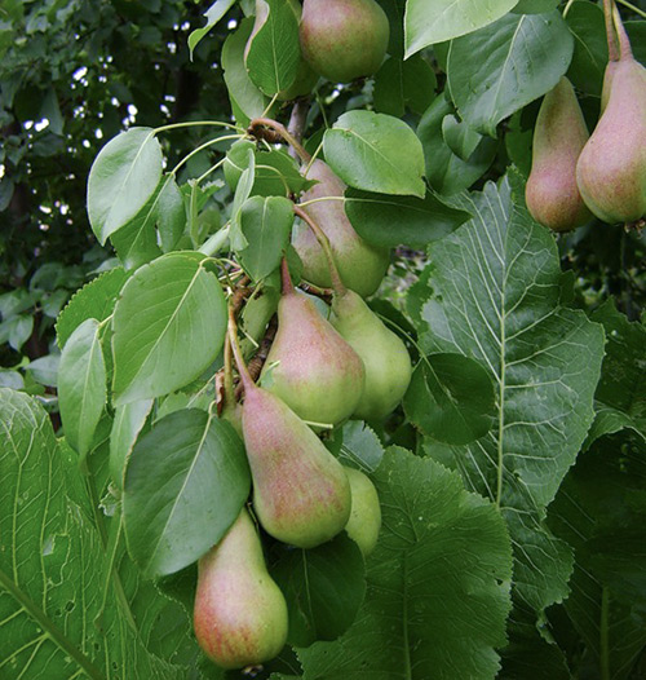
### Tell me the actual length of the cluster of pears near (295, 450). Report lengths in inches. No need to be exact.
Somewhere around 10 inches.

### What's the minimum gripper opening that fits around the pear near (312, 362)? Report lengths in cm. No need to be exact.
Around 5 centimetres, I'd say.

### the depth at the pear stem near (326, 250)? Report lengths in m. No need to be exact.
Approximately 0.77 metres.

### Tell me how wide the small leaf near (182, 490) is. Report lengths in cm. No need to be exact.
Roughly 6 centimetres.

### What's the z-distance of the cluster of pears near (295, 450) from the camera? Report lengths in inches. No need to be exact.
26 inches from the camera.

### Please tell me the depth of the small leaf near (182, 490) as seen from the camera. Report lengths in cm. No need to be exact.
68 centimetres, roughly.

